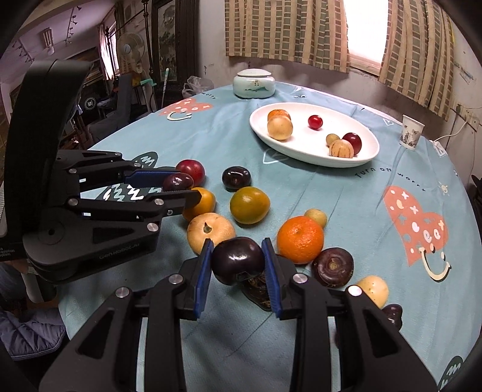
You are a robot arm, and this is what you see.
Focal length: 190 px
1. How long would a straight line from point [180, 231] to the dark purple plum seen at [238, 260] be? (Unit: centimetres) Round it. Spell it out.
Eleven centimetres
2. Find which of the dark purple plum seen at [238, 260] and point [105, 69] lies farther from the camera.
Point [105, 69]
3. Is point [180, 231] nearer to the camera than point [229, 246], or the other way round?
Point [229, 246]
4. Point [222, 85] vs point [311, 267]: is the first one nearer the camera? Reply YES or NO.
NO
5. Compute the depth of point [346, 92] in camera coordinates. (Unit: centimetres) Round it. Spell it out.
Eighty-six centimetres
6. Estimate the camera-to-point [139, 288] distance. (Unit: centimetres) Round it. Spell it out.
Fourteen centimetres
